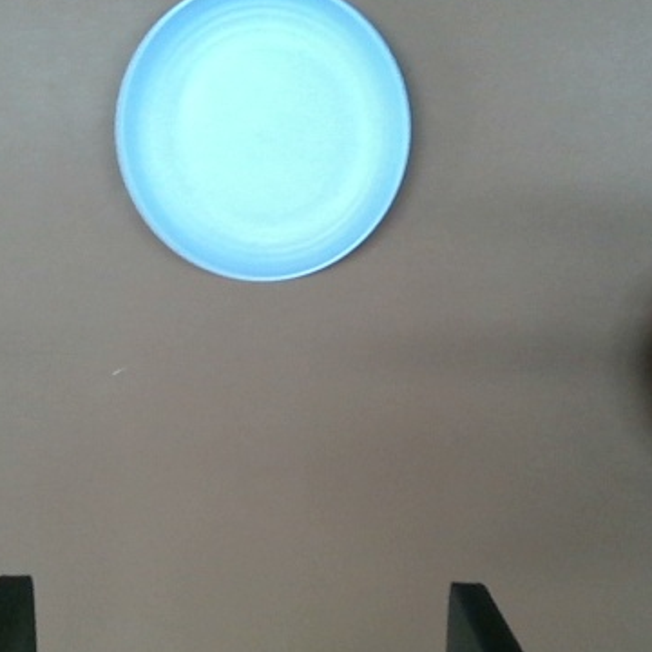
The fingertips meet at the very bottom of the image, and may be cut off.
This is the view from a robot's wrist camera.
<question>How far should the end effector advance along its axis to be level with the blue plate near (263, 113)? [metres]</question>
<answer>Around 0.343 m to go.</answer>
